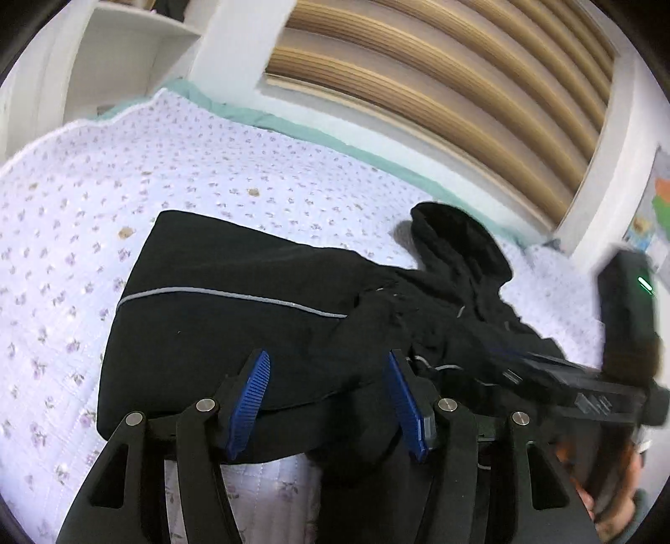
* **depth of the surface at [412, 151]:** 76 cm.
